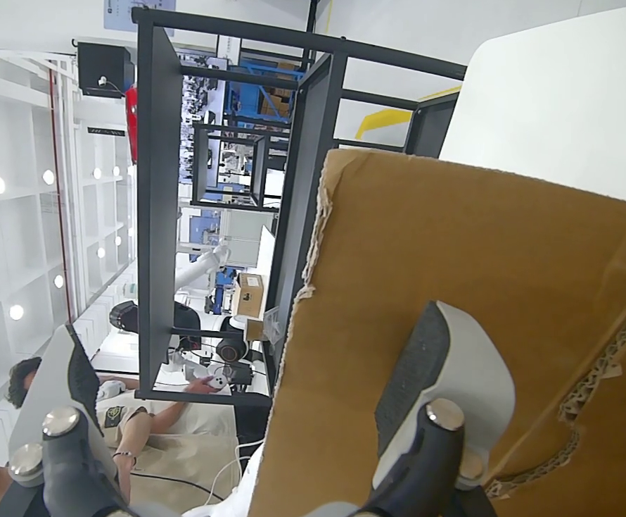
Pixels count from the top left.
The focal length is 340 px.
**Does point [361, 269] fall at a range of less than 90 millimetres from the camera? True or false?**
False.

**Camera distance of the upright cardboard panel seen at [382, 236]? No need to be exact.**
It's about 11 centimetres away.

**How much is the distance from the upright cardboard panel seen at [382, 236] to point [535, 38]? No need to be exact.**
Roughly 42 centimetres in a straight line.

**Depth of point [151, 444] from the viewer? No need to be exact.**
It's 86 centimetres away.

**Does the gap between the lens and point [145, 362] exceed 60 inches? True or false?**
False.

